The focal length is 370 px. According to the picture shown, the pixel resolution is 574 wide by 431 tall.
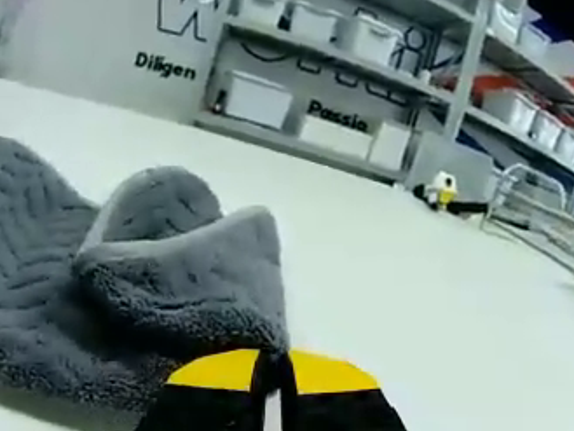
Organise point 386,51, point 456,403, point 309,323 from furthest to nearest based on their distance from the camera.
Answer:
point 386,51 > point 309,323 > point 456,403

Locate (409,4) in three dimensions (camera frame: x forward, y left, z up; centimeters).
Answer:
(208.1, -83.9, 138.2)

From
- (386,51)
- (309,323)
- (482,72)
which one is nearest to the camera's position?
(309,323)

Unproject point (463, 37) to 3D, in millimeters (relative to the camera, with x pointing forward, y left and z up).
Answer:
(2301, -1338, 1286)

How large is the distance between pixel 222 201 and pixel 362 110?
2.430 metres

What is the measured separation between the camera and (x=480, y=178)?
1.913 m

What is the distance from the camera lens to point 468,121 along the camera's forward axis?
2706 mm

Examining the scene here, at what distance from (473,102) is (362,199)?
8.465 feet

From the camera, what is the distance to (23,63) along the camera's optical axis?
202.2 centimetres

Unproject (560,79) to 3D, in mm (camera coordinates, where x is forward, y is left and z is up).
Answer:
(2110, -2116, 967)

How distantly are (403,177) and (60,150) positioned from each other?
6.724 feet

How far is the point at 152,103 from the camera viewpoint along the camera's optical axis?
2.425 metres

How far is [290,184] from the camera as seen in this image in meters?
0.608

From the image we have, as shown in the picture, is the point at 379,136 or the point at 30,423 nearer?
the point at 30,423

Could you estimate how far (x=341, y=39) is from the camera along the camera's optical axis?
200.8 cm

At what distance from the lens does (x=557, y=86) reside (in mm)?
2221

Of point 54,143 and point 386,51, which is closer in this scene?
point 54,143

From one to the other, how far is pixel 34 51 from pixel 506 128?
3.409 metres

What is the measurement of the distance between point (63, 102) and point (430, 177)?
1.778 metres

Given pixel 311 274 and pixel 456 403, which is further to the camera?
pixel 311 274

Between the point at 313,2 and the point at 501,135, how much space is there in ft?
6.250

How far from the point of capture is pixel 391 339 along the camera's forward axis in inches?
8.97

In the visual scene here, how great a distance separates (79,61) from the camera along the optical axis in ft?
7.174
